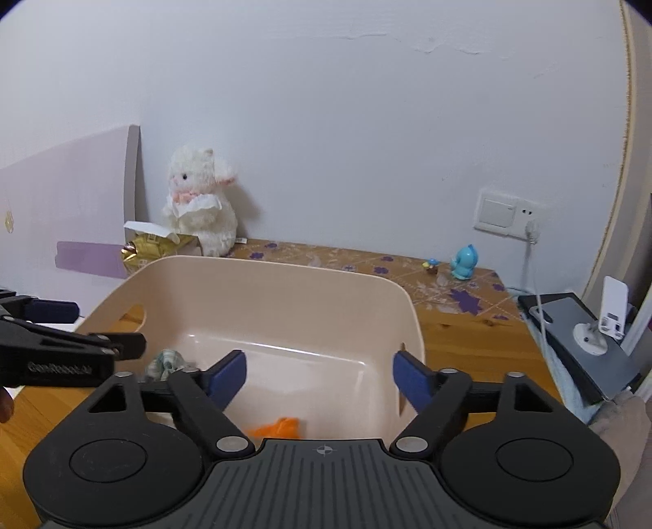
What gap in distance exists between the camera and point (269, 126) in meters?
0.540

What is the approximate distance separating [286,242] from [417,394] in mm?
584

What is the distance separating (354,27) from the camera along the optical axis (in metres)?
0.411

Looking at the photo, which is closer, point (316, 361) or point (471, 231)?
point (316, 361)

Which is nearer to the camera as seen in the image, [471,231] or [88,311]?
[471,231]

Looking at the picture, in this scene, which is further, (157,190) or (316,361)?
(157,190)

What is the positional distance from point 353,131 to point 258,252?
31.0cm

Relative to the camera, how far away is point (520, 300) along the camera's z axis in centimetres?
58.2

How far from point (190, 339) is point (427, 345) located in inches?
12.69

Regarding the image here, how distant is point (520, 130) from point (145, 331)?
0.721m

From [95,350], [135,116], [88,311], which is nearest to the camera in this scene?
[95,350]

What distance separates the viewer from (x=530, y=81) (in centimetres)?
39.7

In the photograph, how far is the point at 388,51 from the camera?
43.0cm

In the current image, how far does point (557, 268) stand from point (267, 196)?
711 millimetres

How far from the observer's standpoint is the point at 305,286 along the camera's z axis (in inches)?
13.15

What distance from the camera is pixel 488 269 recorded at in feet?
2.028

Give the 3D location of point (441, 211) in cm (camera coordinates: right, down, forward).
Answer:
(23.8, -15.3, 58.1)

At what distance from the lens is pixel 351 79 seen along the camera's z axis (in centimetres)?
47.3

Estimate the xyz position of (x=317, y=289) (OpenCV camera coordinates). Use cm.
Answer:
(-1.0, 0.3, 33.4)

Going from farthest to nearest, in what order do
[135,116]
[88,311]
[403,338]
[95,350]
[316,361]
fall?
1. [88,311]
2. [135,116]
3. [316,361]
4. [403,338]
5. [95,350]

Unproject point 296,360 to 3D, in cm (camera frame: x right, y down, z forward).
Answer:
(-3.6, 9.0, 35.9)

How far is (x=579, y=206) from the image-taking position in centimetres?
50.3

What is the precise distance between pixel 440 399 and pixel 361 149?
0.554 metres
